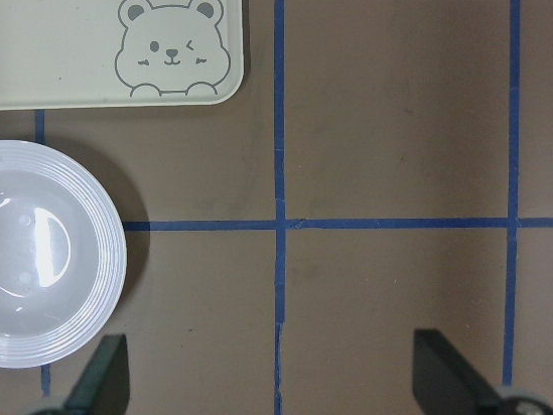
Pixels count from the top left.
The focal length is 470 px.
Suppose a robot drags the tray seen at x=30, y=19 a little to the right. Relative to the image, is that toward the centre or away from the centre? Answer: toward the centre
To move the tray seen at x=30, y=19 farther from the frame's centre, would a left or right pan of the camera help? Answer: right
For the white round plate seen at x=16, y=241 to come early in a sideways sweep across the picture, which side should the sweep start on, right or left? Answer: left
